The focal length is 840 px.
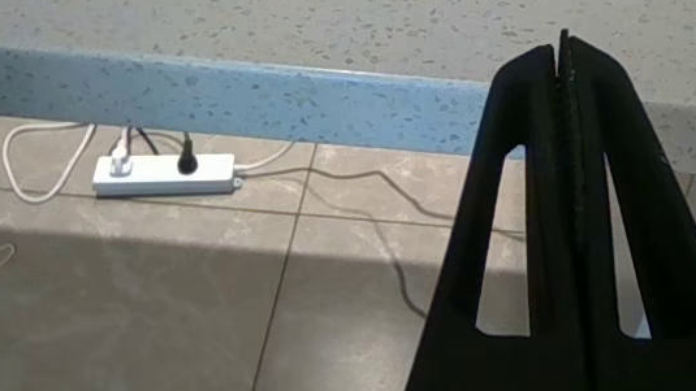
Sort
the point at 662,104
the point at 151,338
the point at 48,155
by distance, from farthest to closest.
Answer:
the point at 48,155
the point at 151,338
the point at 662,104

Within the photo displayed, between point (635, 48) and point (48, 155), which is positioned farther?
point (48, 155)

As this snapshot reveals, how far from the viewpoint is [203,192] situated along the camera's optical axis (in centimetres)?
138.2

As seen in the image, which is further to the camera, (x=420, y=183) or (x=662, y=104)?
(x=420, y=183)

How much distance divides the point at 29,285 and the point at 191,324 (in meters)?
0.251

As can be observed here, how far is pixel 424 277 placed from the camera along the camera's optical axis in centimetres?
126.7

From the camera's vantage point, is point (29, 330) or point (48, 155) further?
point (48, 155)

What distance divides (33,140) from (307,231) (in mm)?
501

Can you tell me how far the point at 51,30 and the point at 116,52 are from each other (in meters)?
0.030

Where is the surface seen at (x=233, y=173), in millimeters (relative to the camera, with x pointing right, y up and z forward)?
(-183, 37, 1396)

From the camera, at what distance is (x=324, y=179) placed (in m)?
1.372

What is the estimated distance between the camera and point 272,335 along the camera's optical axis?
4.034 feet

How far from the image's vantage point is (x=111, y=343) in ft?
4.091

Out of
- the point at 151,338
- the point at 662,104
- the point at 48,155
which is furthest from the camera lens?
the point at 48,155

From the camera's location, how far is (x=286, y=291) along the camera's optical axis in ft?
4.157

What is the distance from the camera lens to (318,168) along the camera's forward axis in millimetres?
1387

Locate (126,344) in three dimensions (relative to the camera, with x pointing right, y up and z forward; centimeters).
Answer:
(-30.1, -20.4, 124.2)

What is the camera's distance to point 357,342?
121.3cm

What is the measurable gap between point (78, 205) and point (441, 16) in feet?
3.756

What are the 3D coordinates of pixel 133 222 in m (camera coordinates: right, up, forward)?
(-0.325, -0.039, 1.356)

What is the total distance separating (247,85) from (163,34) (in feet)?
0.134

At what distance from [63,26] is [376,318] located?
935 millimetres

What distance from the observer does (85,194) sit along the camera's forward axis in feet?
4.578
